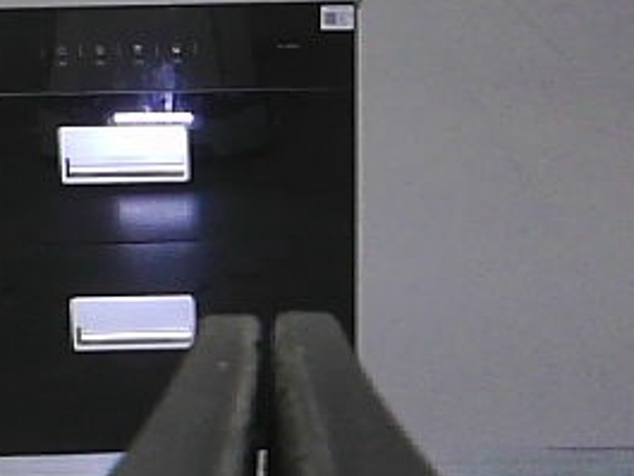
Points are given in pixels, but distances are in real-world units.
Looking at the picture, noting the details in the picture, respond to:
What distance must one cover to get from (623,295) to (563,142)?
232 mm

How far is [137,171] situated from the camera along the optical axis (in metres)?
1.495

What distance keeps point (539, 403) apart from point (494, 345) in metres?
0.109

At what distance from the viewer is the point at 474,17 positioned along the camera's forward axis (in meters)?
1.421

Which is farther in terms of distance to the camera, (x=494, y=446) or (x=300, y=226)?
(x=494, y=446)

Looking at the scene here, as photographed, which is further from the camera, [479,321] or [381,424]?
[479,321]

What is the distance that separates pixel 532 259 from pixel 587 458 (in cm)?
31.2

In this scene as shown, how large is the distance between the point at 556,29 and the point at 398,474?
1398mm

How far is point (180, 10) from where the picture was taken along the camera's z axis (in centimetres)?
141.3

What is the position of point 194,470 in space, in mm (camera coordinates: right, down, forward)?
(-9, 17, 87)

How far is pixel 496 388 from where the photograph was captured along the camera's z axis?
163.6cm

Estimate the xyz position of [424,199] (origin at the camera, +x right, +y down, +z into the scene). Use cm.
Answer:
(13.7, -4.9, 151.9)

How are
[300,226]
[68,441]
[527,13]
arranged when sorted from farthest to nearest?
[68,441], [300,226], [527,13]

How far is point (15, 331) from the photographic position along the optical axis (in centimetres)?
158.0

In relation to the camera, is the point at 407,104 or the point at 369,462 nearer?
the point at 369,462

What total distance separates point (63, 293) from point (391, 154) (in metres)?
0.467

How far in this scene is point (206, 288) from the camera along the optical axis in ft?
5.134

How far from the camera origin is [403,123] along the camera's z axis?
1.475m

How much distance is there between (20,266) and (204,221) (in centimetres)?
24.9

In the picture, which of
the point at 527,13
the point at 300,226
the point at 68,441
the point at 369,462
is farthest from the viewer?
the point at 68,441

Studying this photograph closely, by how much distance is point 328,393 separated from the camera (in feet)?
0.327

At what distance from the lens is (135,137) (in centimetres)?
147.7

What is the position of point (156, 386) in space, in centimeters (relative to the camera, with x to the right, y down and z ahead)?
(-21.7, 19.9, 162.1)
